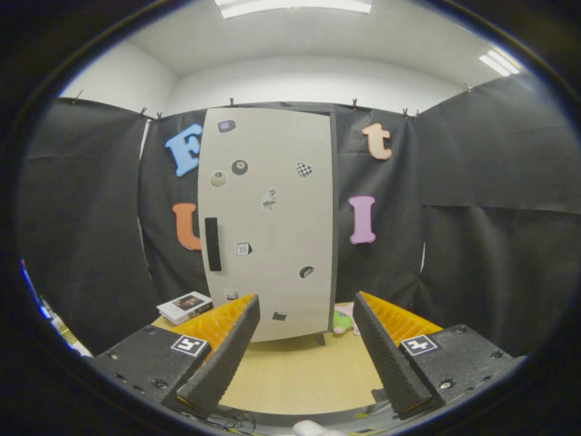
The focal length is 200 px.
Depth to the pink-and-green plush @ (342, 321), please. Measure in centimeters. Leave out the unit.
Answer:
66.0
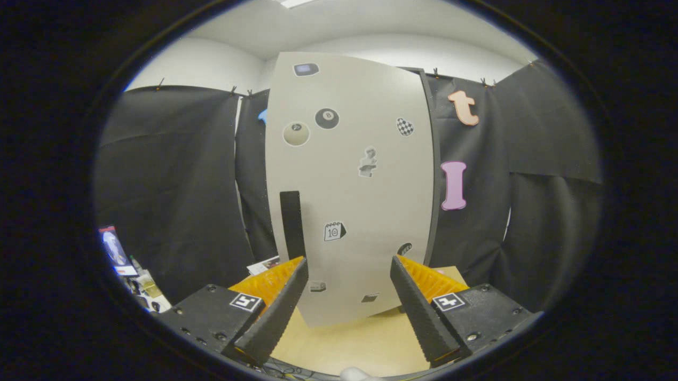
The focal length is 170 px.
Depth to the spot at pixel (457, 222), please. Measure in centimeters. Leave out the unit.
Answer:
81.7
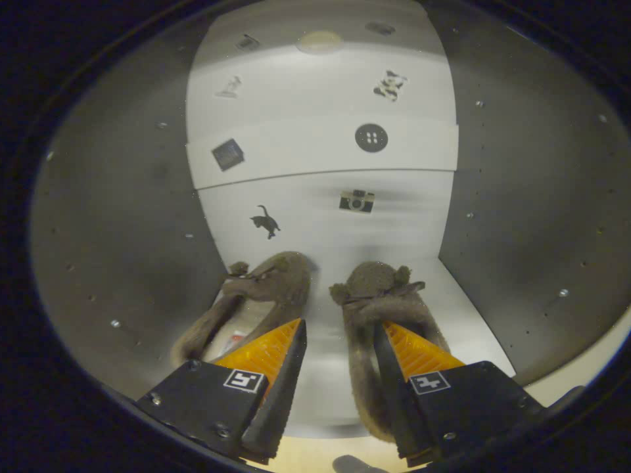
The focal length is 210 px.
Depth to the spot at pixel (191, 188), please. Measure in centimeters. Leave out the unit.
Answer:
25.6
